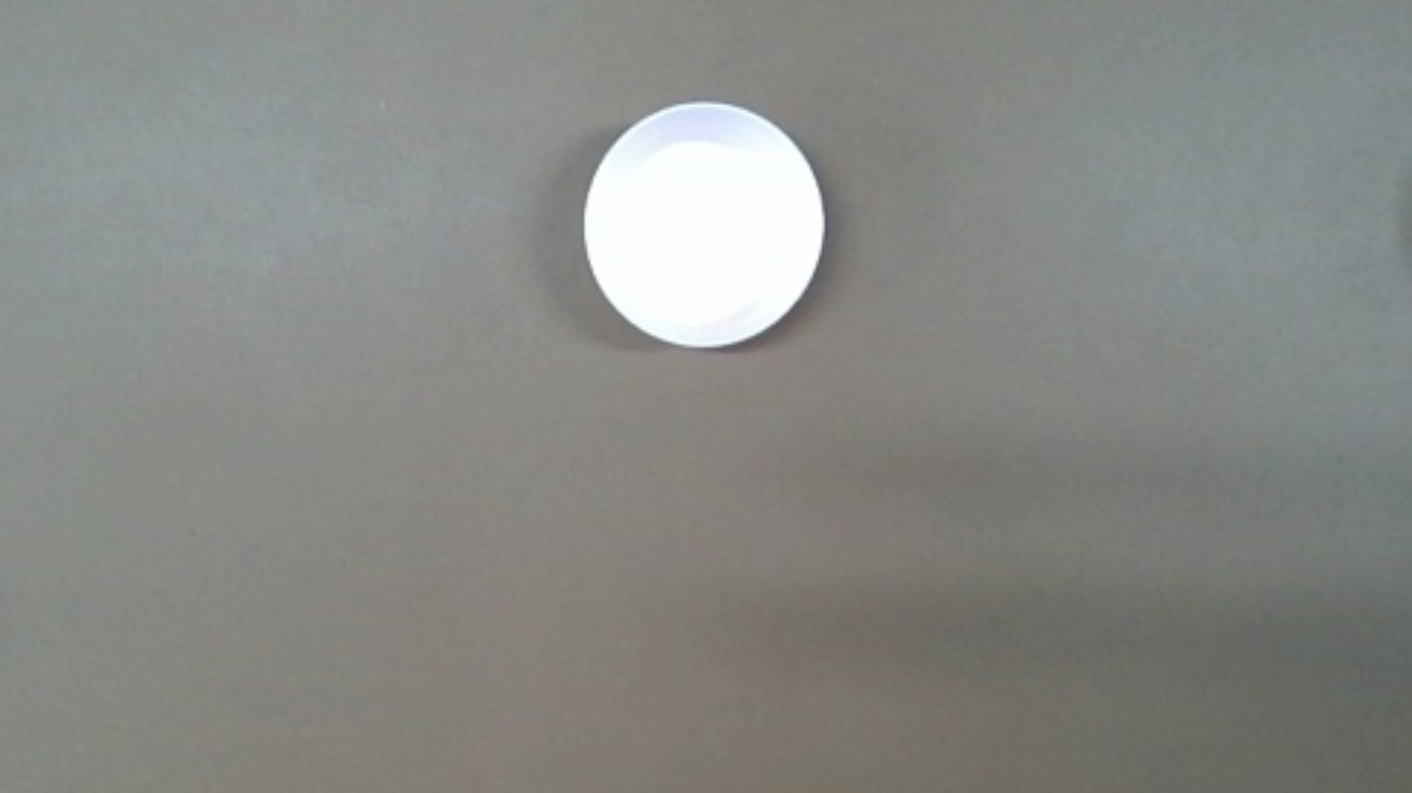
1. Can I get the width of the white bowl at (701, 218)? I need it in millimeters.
About 123 millimeters.
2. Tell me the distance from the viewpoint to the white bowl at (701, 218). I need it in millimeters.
About 600 millimeters.
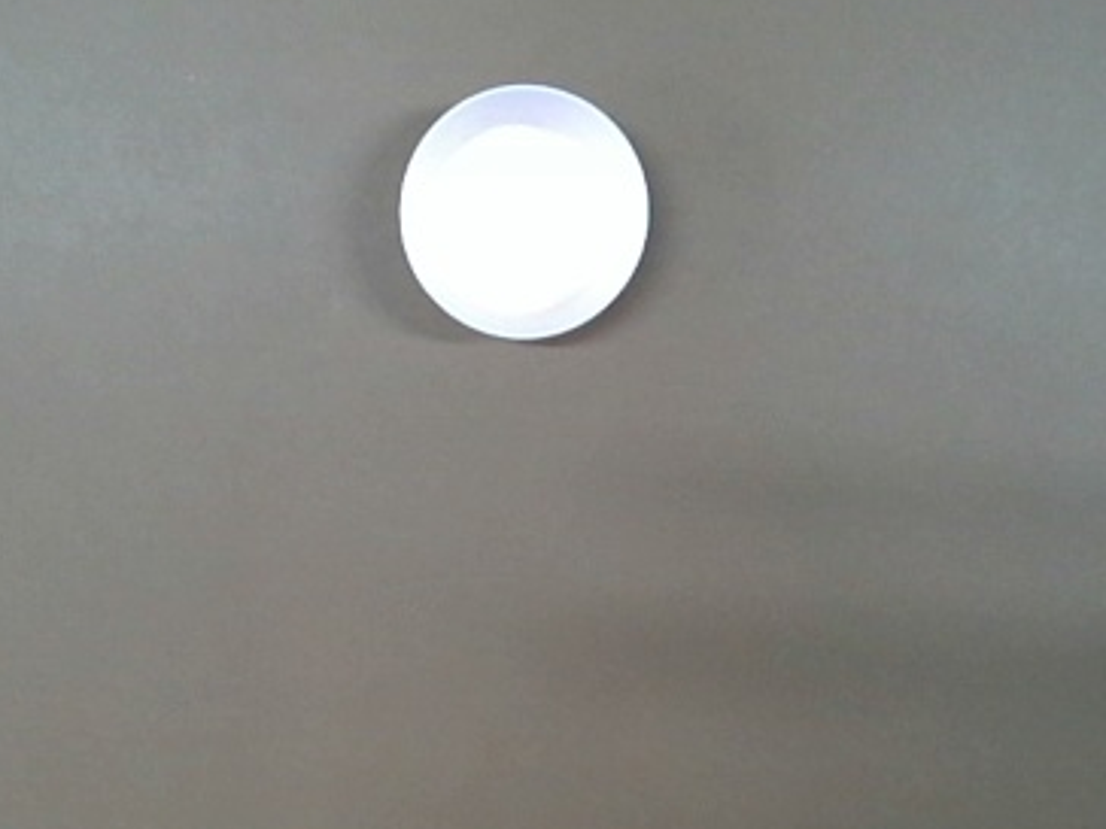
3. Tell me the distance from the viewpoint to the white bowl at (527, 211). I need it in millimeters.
About 606 millimeters.
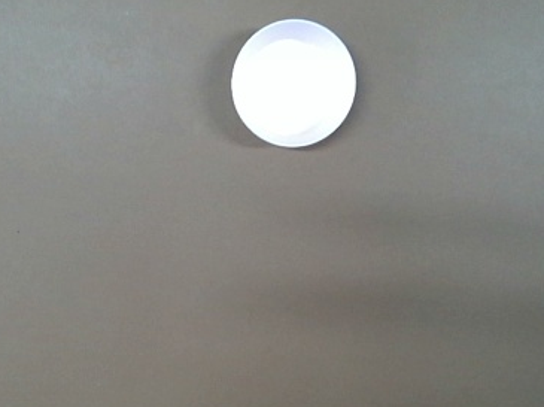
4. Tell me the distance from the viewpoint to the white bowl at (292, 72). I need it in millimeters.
About 593 millimeters.
